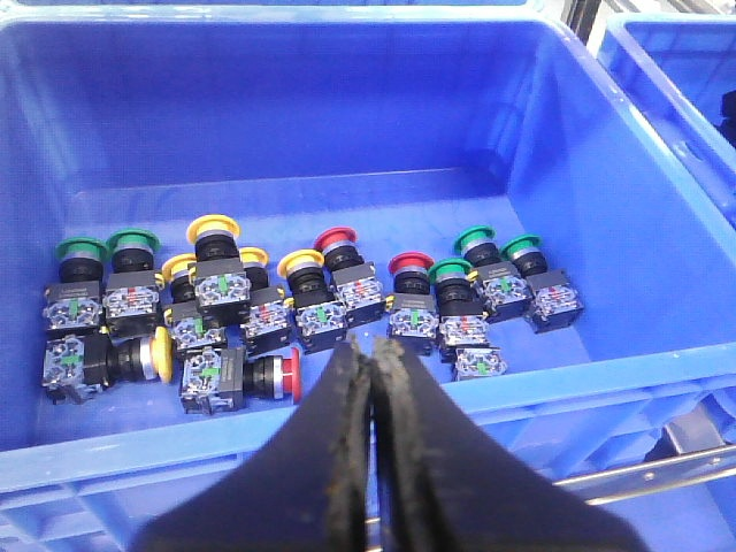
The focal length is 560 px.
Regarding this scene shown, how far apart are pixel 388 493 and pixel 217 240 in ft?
1.130

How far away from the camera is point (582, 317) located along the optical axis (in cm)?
44.9

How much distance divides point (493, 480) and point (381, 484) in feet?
0.129

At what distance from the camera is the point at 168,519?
2.14 inches

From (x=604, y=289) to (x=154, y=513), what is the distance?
0.329m

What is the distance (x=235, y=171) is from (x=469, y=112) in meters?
0.222

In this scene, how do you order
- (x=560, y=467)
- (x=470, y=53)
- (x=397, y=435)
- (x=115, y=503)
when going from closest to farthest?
1. (x=397, y=435)
2. (x=115, y=503)
3. (x=560, y=467)
4. (x=470, y=53)

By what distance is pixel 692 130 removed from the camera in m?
0.392

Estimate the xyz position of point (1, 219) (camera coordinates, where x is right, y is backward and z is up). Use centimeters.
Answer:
(-22.5, -34.8, 1.9)

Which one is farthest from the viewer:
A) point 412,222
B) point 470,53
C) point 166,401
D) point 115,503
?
point 412,222

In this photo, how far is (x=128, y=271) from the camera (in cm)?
41.8

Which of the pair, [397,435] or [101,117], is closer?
[397,435]

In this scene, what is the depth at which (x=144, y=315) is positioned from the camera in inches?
15.59

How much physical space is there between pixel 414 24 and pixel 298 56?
0.307ft

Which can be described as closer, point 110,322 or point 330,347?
point 110,322

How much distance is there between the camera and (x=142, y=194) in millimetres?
501

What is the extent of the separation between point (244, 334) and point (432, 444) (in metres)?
0.346

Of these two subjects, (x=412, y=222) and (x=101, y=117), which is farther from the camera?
(x=412, y=222)

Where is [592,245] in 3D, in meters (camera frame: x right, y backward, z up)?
(0.170, -0.430, 0.004)

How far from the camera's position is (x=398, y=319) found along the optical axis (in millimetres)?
418

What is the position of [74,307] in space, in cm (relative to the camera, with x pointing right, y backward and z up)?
(-20.2, -39.0, -3.9)

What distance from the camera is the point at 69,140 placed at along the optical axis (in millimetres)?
455

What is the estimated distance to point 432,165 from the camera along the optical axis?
56.3 centimetres
